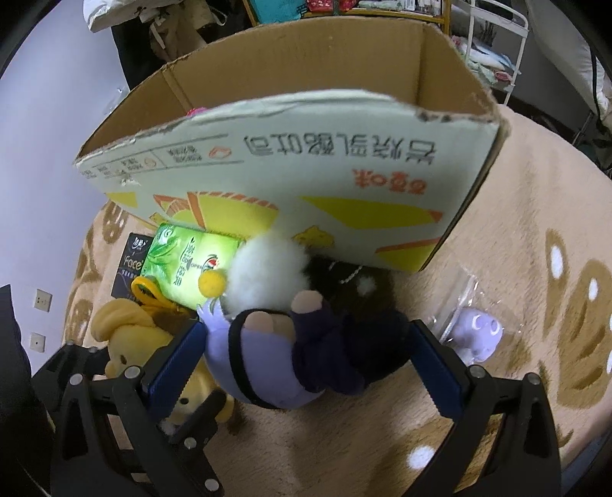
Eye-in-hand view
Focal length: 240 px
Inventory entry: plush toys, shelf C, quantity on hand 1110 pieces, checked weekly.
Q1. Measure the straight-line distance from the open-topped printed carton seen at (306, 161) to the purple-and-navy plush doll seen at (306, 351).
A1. 7.2 cm

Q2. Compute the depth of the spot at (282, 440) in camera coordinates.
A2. 12.1 cm

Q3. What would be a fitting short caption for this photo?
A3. Gripper among plush toys and a carton

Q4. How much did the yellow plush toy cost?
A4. The photo can't tell us what the yellow plush toy cost.

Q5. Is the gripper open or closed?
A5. The gripper is open, with its jaws spread apart.

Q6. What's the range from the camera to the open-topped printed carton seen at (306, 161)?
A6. 7.1 cm

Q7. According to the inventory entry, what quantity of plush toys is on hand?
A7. The entry lists 1110 pieces on hand.

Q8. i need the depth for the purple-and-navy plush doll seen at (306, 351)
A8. 9.1 cm

